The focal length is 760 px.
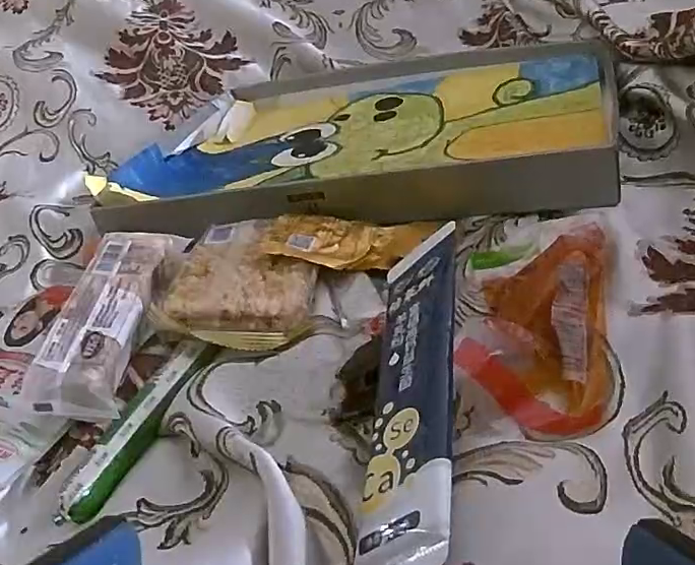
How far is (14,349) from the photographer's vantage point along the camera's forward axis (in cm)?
39.3

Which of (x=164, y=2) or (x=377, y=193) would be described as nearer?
(x=377, y=193)

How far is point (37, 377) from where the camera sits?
324mm

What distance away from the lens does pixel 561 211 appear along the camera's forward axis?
419 mm

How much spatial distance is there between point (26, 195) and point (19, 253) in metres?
0.075

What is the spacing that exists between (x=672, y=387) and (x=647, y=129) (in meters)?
0.259

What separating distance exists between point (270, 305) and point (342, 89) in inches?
14.58

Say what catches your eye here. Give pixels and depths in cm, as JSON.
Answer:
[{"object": "orange pouch", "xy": [551, 338], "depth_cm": 31.0}, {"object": "navy sachet", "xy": [412, 407], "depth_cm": 26.6}]

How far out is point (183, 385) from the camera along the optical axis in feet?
1.163

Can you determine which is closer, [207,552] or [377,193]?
[207,552]

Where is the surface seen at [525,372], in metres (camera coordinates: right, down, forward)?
(0.072, 0.036, 0.298)

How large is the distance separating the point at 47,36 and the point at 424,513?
770mm

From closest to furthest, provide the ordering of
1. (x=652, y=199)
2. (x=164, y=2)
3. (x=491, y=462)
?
(x=491, y=462)
(x=652, y=199)
(x=164, y=2)

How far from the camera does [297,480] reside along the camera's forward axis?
28.2cm

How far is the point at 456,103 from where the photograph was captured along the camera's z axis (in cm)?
61.1

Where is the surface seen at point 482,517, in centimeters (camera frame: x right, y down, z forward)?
(4.5, 7.8, 24.0)

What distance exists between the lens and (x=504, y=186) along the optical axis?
16.36 inches

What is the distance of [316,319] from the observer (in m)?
0.368
